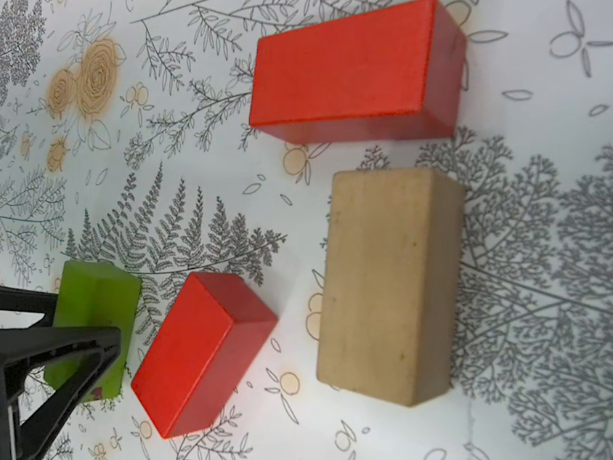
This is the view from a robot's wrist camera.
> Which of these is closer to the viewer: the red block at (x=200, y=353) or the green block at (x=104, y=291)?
red block
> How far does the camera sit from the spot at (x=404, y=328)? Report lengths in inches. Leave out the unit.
5.5
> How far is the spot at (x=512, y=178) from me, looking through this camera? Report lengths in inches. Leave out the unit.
6.3
